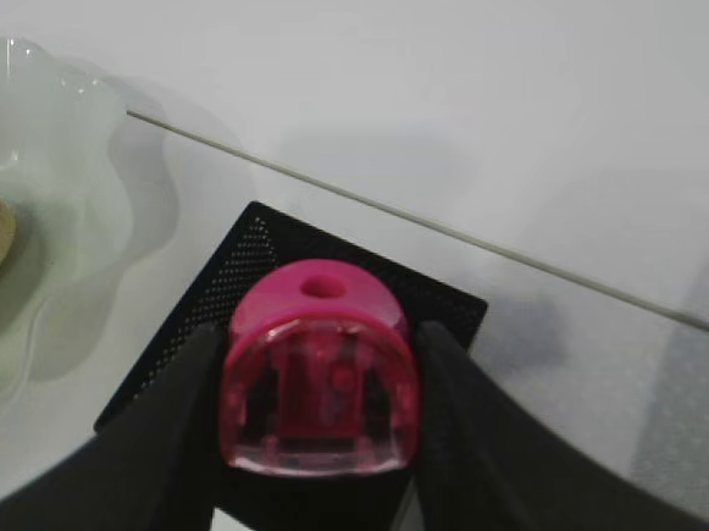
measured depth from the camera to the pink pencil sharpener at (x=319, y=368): 3.8 inches
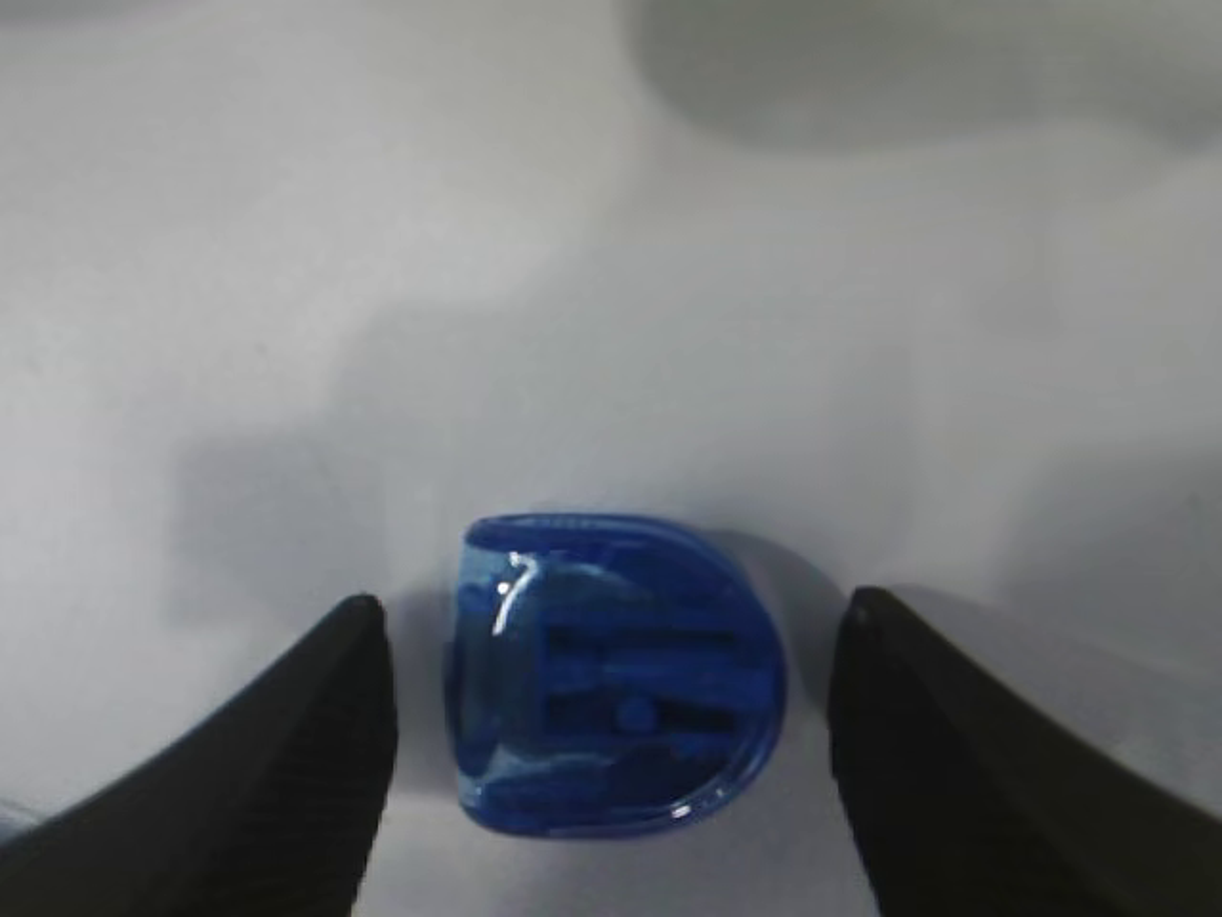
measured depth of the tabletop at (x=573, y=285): 5.0 inches
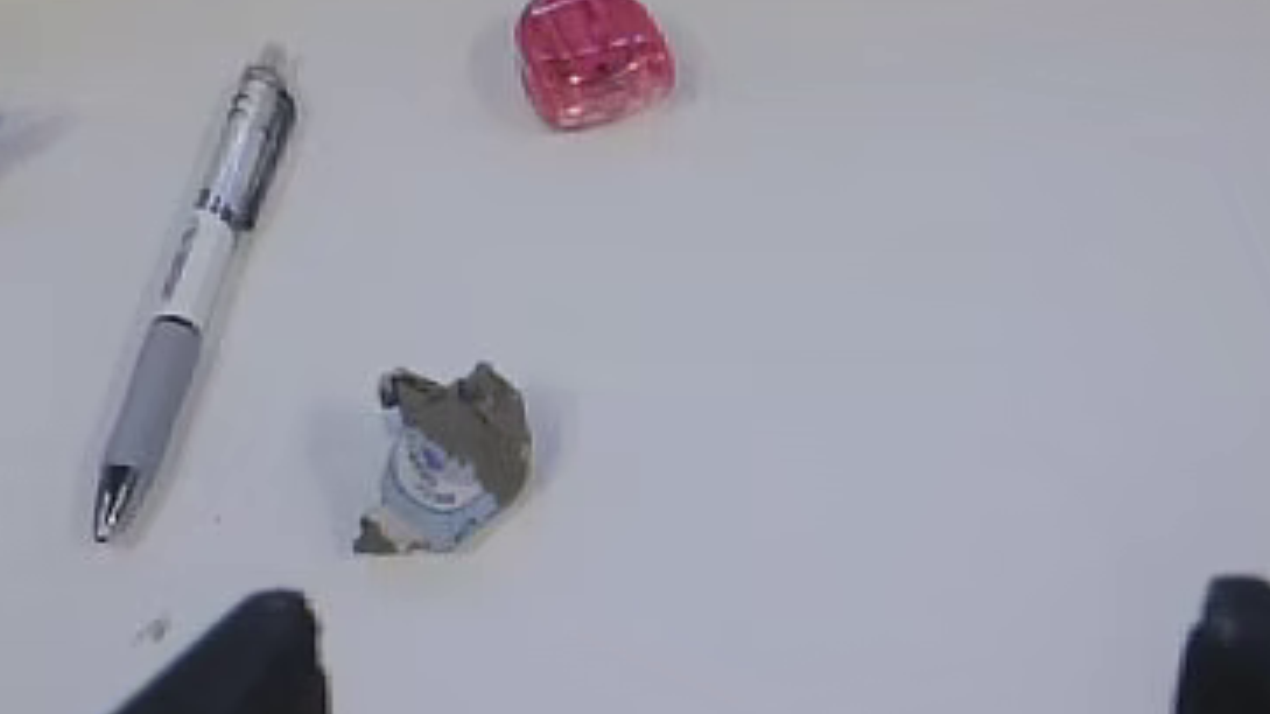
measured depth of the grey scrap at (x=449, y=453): 14.3 inches
